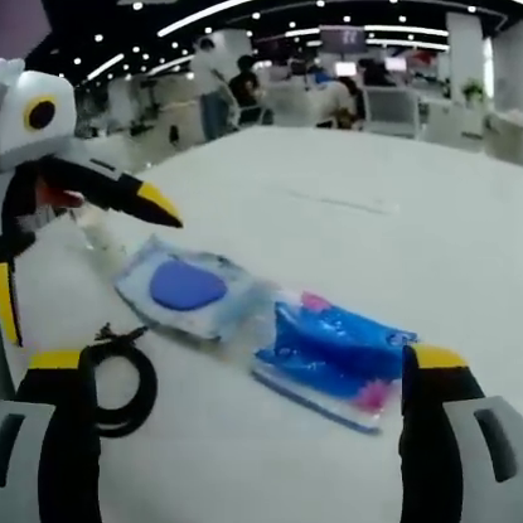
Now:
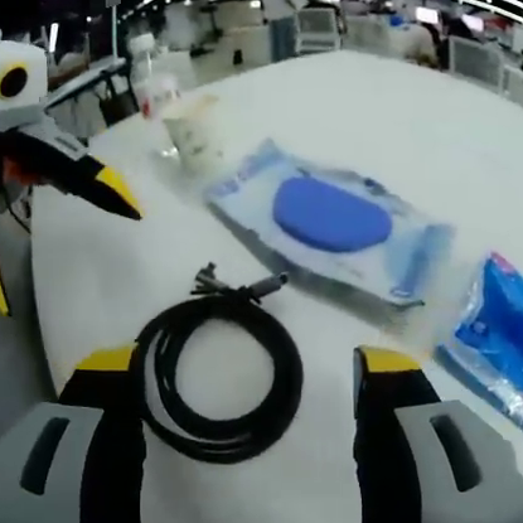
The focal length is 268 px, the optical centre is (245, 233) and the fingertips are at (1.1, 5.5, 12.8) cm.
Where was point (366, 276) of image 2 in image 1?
[195, 324]
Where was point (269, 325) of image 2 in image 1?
[139, 356]
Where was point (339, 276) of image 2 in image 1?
[179, 325]
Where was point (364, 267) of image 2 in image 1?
[197, 318]
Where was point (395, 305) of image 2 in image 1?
[210, 340]
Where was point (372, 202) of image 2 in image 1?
[215, 274]
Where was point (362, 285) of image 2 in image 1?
[191, 330]
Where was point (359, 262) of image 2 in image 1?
[196, 315]
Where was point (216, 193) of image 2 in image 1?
[117, 277]
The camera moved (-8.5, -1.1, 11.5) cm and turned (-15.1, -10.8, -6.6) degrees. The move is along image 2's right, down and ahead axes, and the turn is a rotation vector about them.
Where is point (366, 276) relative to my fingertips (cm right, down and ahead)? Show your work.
Same point in image 1: (195, 324)
Lens distortion: too large to triangulate
Estimated depth ≈ 16.2 cm
Right of the camera ≈ 7.9 cm
Down from the camera ≈ 2.8 cm
Offset = (right, down, depth) − fingertips = (7.9, 2.8, 16.2) − (1.1, 5.5, 12.8) = (6.8, -2.7, 3.4) cm
Is that point where the fingertips would close? no
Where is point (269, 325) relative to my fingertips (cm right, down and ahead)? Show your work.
Same point in image 1: (139, 356)
Lens distortion: too large to triangulate
Estimated depth ≈ 15.7 cm
Right of the camera ≈ 1.4 cm
Down from the camera ≈ 5.6 cm
Offset = (right, down, depth) − fingertips = (1.4, 5.6, 15.7) − (1.1, 5.5, 12.8) = (0.3, 0.1, 2.9) cm
Is that point where the fingertips would close? no
